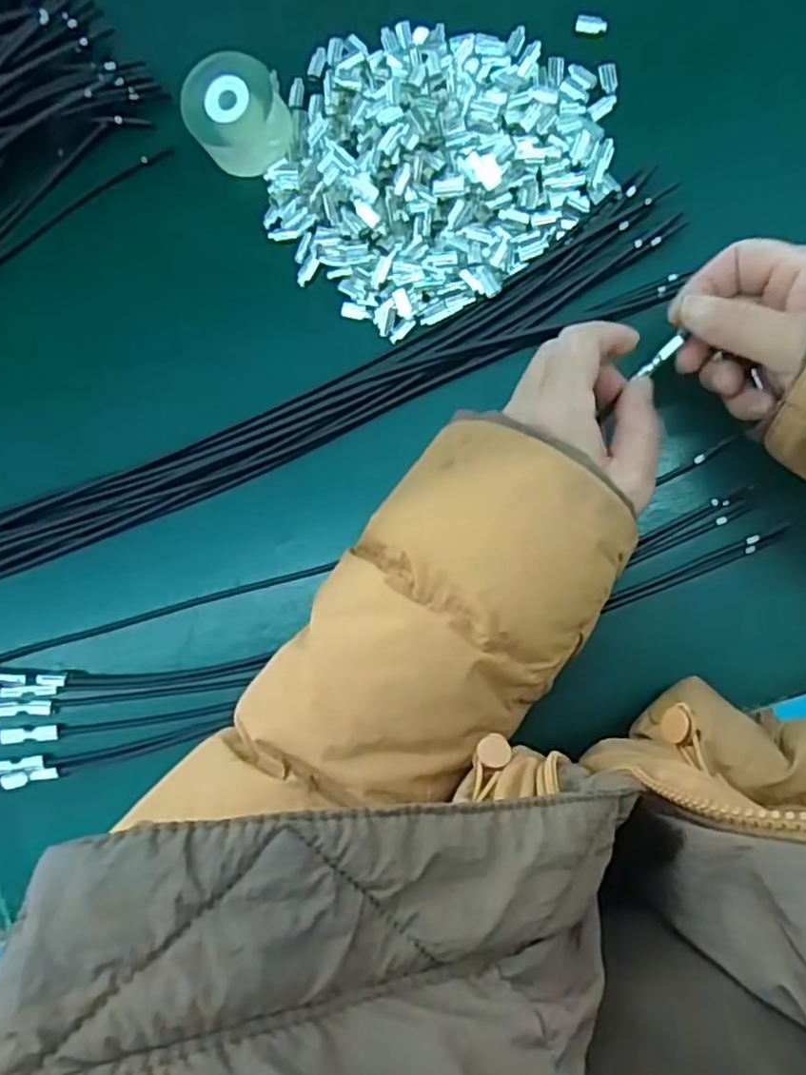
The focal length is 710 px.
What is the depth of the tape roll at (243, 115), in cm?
40.9
